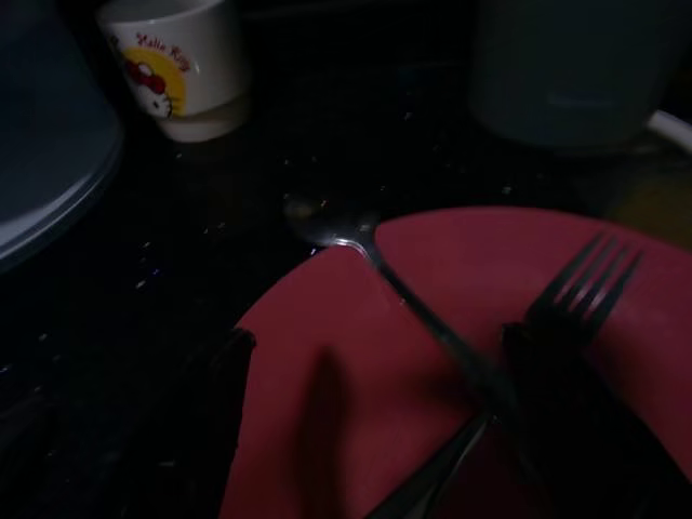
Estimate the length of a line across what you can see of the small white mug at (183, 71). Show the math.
Physical span ≈ 7.5 cm
Edges: (123, 71), (249, 71)
Span in the image = 249 - 123 = 126 px
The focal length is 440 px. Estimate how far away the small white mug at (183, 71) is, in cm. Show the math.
Depth = focal length × physical span / span in the image = 440 × 7.5 / 126 = 26.2 cm
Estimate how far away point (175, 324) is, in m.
0.189
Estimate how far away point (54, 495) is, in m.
0.144
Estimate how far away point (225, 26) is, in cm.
25.8
